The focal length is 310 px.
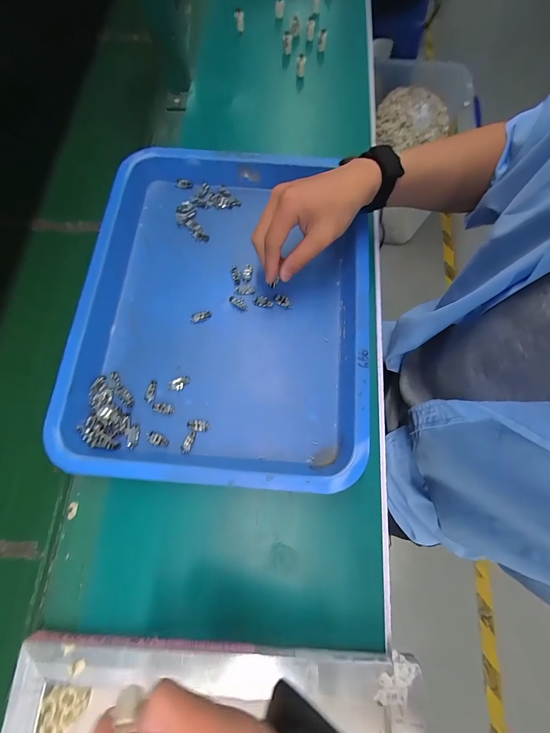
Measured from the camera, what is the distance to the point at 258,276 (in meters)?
0.402

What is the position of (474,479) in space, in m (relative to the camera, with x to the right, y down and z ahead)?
(0.178, 0.100, 0.273)

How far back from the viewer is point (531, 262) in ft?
0.762

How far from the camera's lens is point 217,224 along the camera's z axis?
1.420 ft

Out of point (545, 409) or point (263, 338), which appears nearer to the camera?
point (545, 409)

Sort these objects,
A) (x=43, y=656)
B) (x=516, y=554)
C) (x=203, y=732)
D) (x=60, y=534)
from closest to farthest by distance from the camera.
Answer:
(x=203, y=732)
(x=516, y=554)
(x=43, y=656)
(x=60, y=534)

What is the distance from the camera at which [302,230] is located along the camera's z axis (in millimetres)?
326

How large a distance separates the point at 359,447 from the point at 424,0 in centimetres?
146.7

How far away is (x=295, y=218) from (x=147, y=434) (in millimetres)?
284

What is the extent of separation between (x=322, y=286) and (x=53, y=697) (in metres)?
0.492

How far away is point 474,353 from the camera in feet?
0.965

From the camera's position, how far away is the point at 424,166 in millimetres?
340

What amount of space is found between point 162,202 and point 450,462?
0.497m

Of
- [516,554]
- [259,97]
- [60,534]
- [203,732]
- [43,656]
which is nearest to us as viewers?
[203,732]

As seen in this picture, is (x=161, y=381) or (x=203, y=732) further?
(x=161, y=381)

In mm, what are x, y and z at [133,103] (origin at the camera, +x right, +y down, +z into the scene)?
(-299, -558, 649)

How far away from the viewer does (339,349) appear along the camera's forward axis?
385mm

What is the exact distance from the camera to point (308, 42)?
0.551 m

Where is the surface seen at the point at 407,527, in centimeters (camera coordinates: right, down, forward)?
(21.5, 26.1, 49.9)

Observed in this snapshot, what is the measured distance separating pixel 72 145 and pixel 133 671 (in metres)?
0.930

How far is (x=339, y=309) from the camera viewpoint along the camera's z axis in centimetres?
40.1

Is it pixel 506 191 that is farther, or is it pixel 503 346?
pixel 506 191

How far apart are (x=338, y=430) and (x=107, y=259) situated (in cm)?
38.9
